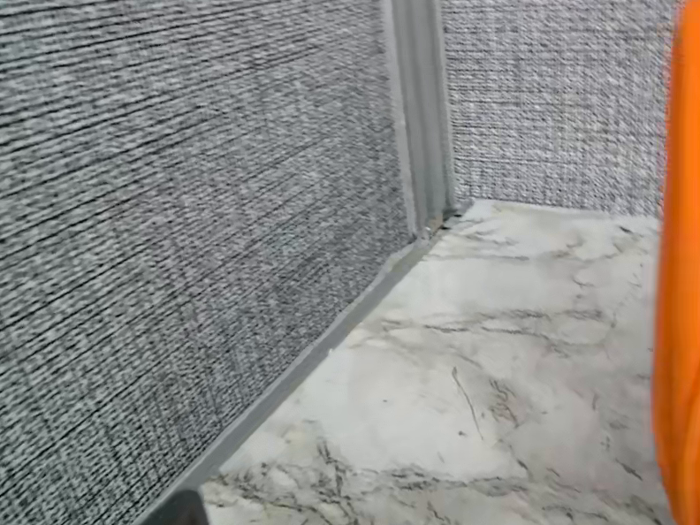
the surface at (5, 205) depth value ... 32.4 centimeters
depth to the surface at (366, 197) ... 56.0 centimeters
distance the surface at (270, 266) to the surface at (449, 451) ... 20.8 centimeters
the surface at (449, 451) distance from lens ... 31.6 centimeters
the surface at (150, 28) depth ... 36.4 centimeters
direct distance the surface at (150, 28)–the surface at (283, 269) ... 18.7 centimeters
depth to the surface at (283, 269) ... 48.1 centimeters
